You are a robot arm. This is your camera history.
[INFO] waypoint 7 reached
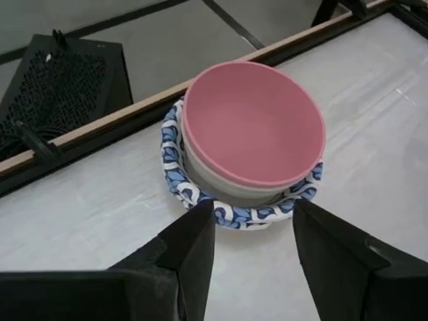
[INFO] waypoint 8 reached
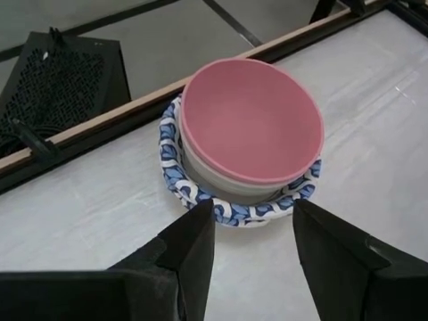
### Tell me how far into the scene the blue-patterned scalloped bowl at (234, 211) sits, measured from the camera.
278 millimeters

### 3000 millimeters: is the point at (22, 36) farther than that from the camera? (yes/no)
no

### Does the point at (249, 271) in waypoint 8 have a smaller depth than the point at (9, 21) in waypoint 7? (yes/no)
yes

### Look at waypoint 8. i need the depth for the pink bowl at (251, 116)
323 millimeters

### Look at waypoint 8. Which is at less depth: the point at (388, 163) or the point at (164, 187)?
the point at (164, 187)

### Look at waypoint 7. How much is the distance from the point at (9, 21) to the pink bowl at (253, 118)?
1780 millimeters

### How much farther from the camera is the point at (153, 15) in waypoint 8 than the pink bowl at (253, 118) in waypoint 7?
1338 millimeters

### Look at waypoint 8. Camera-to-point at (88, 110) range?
704 millimeters

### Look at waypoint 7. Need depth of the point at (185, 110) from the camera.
271 millimeters

